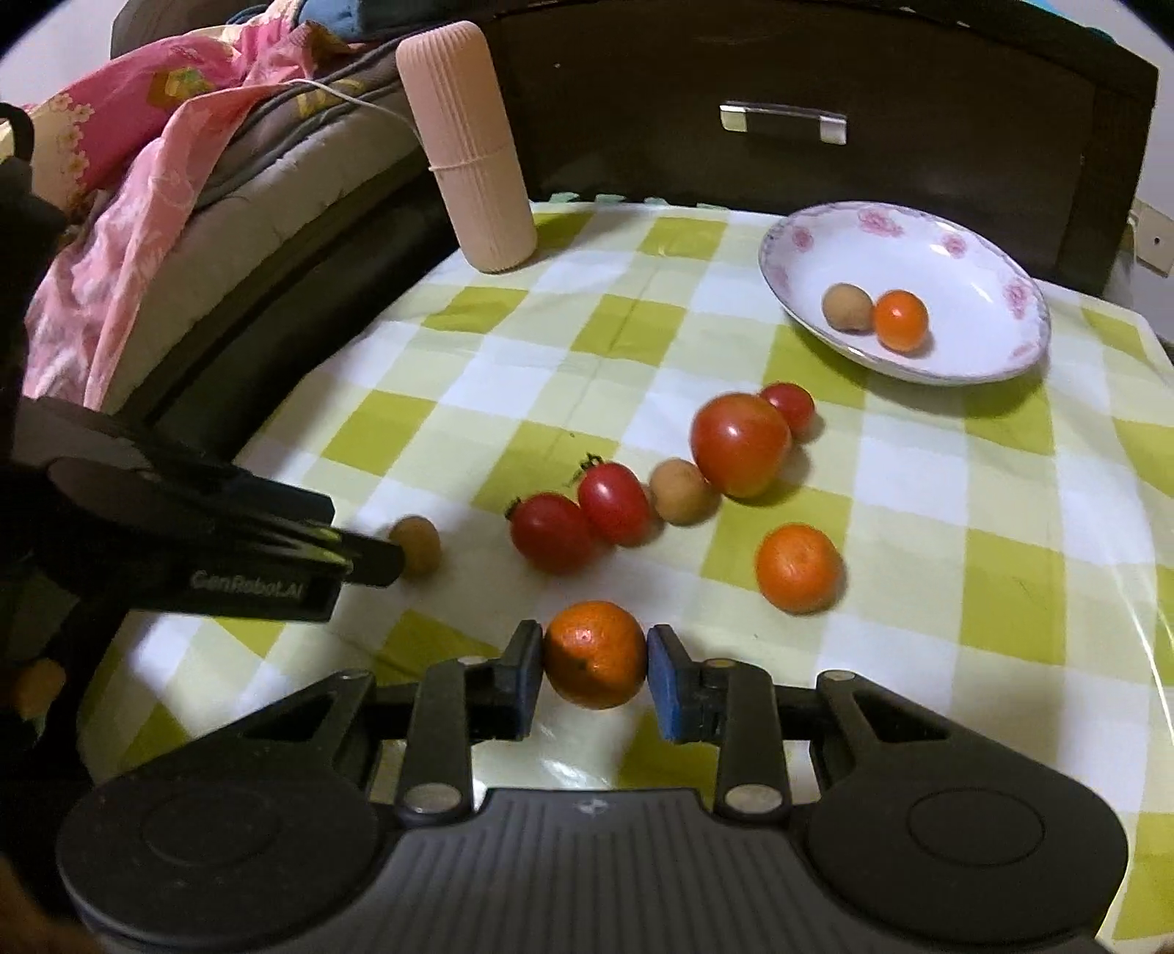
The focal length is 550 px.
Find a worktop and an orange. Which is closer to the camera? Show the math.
Worktop: at (918, 514), depth ≈ 21.0 cm
Orange: at (595, 654), depth ≈ 13.3 cm
Comparison: 13.3 < 21.0
Closer to the camera: orange
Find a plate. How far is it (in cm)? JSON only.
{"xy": [954, 257], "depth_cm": 27.9}
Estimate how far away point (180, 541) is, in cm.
9.5
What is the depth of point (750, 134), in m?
0.32
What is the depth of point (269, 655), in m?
0.22
